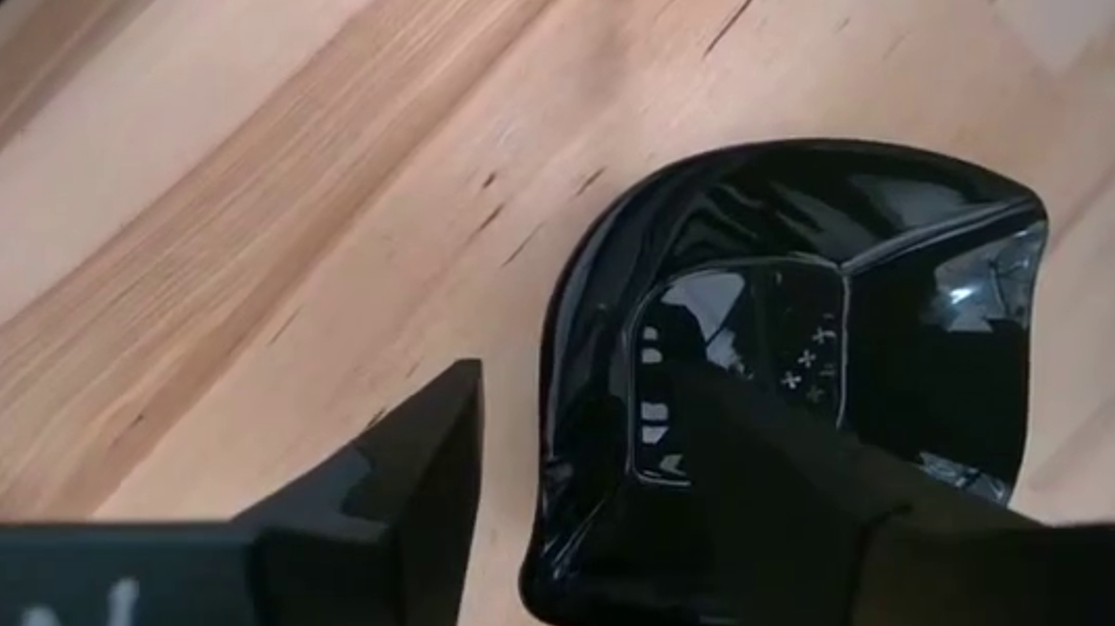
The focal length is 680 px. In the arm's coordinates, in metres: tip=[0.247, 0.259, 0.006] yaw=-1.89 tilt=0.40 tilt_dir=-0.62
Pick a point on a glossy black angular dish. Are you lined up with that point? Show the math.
Glossy black angular dish: pixel (814, 267)
Going straight down, the gripper lands at: (587, 393)
Gap right in the picture ≈ 0.038 m
Gap up in the picture ≈ 0.021 m
Picture right, in the arm's axes = (cos(yaw), sin(yaw)) = (cos(-1.89), sin(-1.89)) = (-0.314, -0.949)
Picture up, in the arm's axes = (-sin(yaw), cos(yaw)) = (0.949, -0.314)
Move = gap right × picture right + gap up × picture up = 0.038 × (-0.314, -0.949) + 0.021 × (0.949, -0.314) = (0.008, -0.043) m
Target = tip + move = (0.247, 0.259) + (0.008, -0.043) = (0.255, 0.216) m
Distance to move = √(0.008² + (-0.043)²) = 0.044 m
Lined up (within 0.02 m)? 0.044 ≥ 0.02, so no
